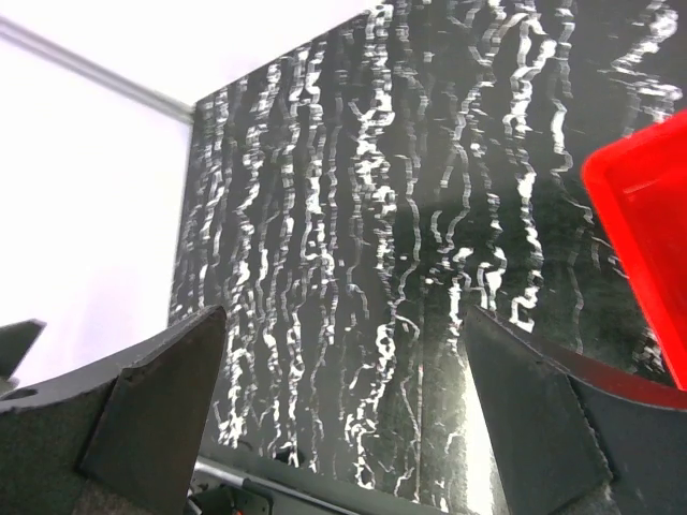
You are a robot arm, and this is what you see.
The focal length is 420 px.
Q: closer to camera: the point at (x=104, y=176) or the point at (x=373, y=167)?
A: The point at (x=373, y=167).
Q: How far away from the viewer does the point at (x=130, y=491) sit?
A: 8.6 cm.
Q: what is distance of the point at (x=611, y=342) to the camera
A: 38.8 cm.
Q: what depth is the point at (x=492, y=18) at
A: 52.5 cm.
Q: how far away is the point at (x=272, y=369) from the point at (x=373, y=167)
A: 34.5 cm.
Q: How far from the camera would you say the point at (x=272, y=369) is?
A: 65.7 cm.
